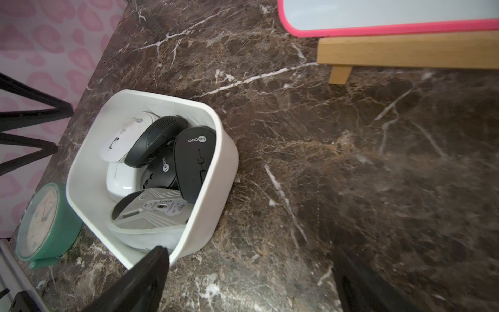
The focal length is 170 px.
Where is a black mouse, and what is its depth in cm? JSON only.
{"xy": [196, 140], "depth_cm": 20.2}
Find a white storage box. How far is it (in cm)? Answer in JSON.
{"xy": [91, 202], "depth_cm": 24.7}
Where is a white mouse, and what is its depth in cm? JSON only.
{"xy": [117, 146], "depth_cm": 24.8}
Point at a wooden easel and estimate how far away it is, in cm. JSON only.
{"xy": [345, 49], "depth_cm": 15.1}
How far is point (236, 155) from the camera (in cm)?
20.9
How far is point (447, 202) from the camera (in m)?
0.139
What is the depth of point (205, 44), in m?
0.328
